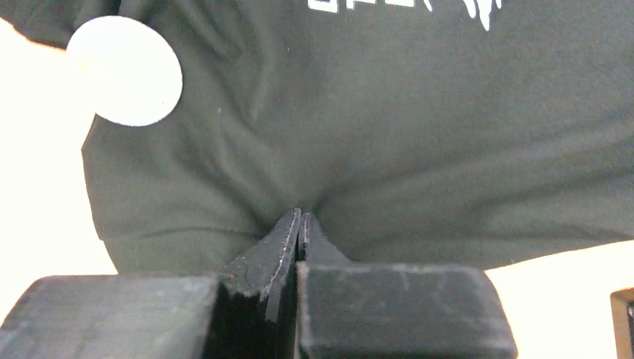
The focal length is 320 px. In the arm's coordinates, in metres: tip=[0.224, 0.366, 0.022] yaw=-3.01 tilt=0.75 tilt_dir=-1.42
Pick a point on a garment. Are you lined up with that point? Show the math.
Garment: at (434, 129)
Where the gripper would land, going straight down: (301, 214)
Error right in the image ≈ 0.062 m
Error up in the image ≈ 0.040 m
Image right, in the arm's axes = (cos(yaw), sin(yaw)) = (cos(-3.01), sin(-3.01)) = (-0.991, -0.131)
Image up, in the arm's axes = (-sin(yaw), cos(yaw)) = (0.131, -0.991)
Move = error right * image right + error up * image up = 0.062 * (-0.991, -0.131) + 0.040 * (0.131, -0.991) = (-0.056, -0.048) m
Goal = tip + move = (0.224, 0.366) + (-0.056, -0.048) = (0.168, 0.318) m
Distance to move = sqrt((-0.056)^2 + (-0.048)^2) = 0.074 m
Lined up (within 0.02 m)? 0.074 >= 0.02, so no
